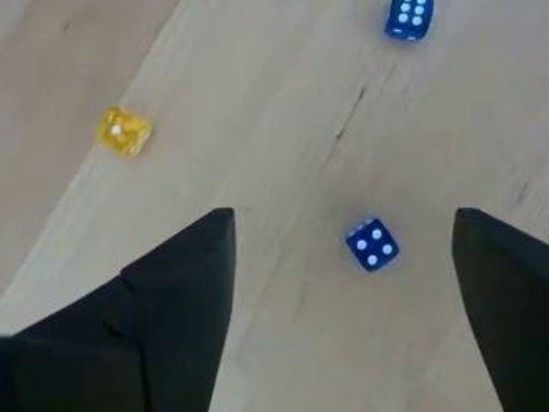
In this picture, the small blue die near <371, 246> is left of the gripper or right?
Right

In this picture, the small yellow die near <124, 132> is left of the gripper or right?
Left

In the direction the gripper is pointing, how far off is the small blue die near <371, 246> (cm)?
5.7 centimeters

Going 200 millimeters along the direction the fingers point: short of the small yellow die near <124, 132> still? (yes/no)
No

